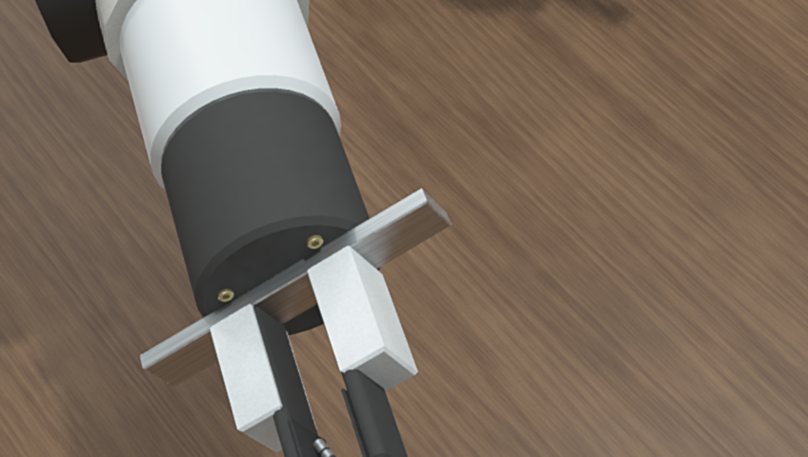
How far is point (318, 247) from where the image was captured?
47.7cm

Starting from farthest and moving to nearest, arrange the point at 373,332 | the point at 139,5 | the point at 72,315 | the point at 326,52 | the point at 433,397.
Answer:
1. the point at 326,52
2. the point at 72,315
3. the point at 433,397
4. the point at 139,5
5. the point at 373,332

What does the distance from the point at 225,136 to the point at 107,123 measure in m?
0.354

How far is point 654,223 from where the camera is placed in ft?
2.443

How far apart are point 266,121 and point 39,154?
0.363 metres

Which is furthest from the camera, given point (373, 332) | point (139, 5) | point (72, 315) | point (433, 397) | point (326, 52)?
point (326, 52)

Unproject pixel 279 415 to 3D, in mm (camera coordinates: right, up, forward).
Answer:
(-37, -56, 455)

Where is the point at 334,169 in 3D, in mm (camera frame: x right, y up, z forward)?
(-22, 19, 489)

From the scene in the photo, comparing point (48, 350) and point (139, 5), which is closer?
point (139, 5)

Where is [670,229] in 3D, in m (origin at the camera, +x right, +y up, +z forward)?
(0.129, -0.001, 0.742)

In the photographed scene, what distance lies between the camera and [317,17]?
84.2 centimetres

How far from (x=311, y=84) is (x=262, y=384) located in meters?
0.107

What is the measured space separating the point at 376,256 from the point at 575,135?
0.317 m

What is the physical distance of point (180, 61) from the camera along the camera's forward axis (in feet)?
1.667

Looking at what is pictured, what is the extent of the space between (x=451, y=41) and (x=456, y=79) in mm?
26

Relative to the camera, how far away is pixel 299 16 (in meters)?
0.541

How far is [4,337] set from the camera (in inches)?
30.08

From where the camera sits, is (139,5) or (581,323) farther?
(581,323)

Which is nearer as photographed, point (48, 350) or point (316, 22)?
point (48, 350)

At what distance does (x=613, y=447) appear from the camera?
688mm

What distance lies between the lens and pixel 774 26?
0.795 m

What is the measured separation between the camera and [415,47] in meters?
0.821

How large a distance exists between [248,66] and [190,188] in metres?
0.046
